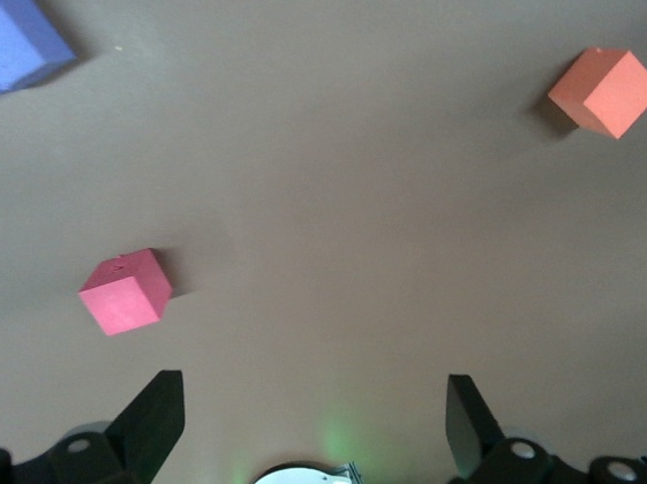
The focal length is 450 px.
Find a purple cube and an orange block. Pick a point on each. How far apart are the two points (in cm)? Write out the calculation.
Purple cube: at (14, 42), depth ~ 34.5 cm
Orange block: at (607, 91), depth ~ 41.5 cm
Difference across the image ~ 50.3 cm
Depth difference = 41.5 - 34.5 = 7.0 cm
Distance = sqrt(difference across the image**2 + depth difference**2) = sqrt(50.3**2 + 7.0**2) = 50.8 cm
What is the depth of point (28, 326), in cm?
51.9
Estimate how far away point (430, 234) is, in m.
0.531
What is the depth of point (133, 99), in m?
0.427
